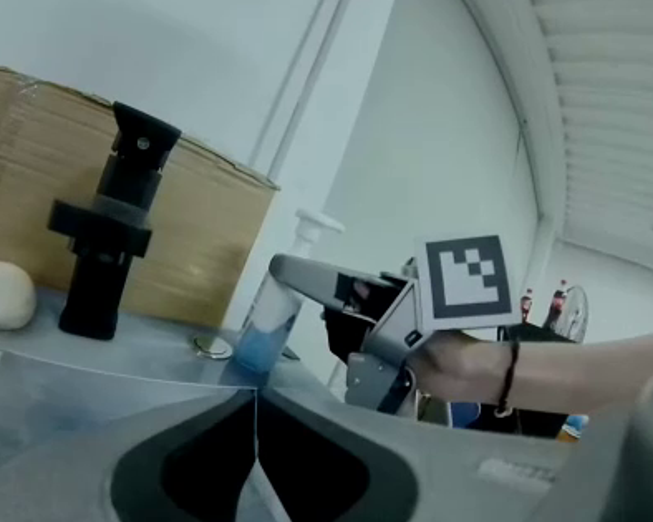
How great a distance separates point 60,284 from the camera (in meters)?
0.16

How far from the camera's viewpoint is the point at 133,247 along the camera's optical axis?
73 mm

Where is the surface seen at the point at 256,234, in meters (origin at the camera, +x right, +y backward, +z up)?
(-0.085, -0.297, 0.033)

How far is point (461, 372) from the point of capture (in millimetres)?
168

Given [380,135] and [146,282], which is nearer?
[146,282]

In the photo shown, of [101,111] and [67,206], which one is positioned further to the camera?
[101,111]

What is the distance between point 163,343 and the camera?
0.19m

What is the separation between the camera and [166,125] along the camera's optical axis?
0.358ft

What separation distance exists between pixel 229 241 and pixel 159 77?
21.8cm

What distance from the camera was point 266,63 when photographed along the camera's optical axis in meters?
0.29

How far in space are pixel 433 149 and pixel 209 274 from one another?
0.96m

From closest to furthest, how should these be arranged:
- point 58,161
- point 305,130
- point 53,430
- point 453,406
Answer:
point 53,430 → point 58,161 → point 305,130 → point 453,406

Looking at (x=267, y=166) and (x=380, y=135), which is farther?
(x=380, y=135)

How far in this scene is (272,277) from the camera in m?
0.22

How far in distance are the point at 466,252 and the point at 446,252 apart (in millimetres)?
13

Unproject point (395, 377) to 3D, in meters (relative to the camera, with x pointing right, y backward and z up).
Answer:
(0.051, -0.171, -0.081)

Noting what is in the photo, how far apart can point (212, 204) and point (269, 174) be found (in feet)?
0.31

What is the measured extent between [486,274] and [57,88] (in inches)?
15.27

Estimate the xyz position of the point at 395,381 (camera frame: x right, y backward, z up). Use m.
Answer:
(0.053, -0.175, -0.086)

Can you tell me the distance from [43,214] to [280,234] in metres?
0.28

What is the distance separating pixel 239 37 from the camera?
10.12 inches

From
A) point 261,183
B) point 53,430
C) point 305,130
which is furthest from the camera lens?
point 305,130

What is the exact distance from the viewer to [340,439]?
67 mm
